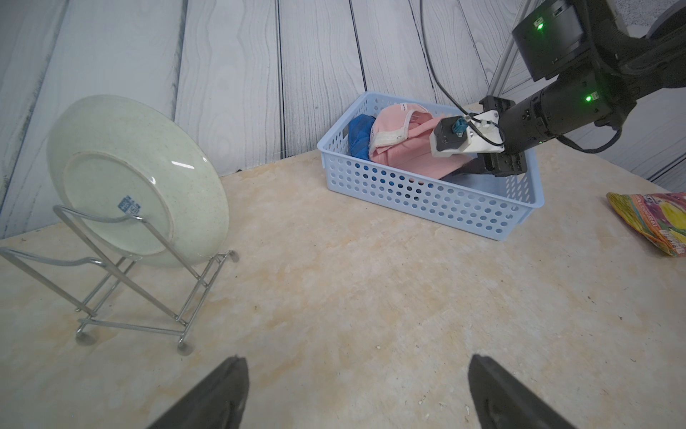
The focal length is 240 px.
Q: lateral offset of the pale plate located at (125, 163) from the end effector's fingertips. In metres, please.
left by 0.178
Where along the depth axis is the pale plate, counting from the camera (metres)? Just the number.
0.189
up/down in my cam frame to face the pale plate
up
